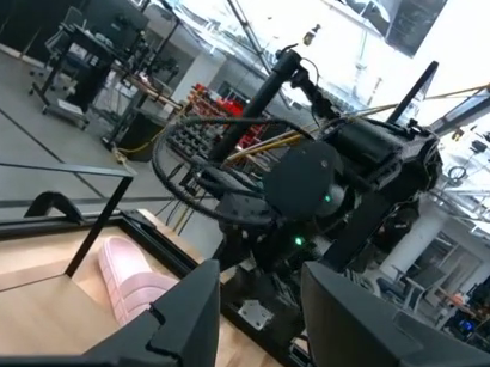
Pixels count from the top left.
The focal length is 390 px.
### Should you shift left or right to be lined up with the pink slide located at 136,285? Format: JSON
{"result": "left"}

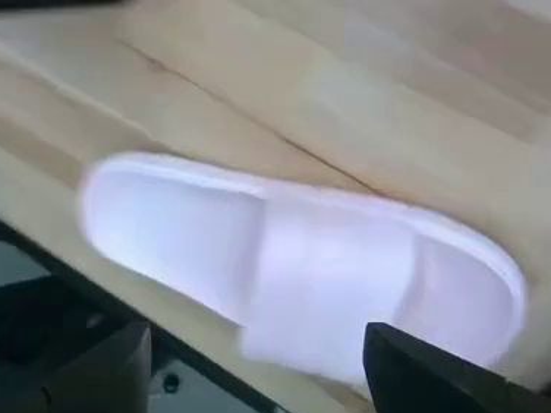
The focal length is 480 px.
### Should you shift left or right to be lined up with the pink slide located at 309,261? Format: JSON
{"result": "right"}

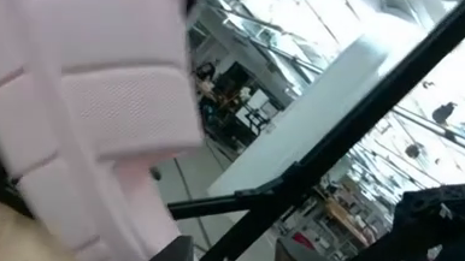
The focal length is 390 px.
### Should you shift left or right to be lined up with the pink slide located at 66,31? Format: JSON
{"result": "left"}

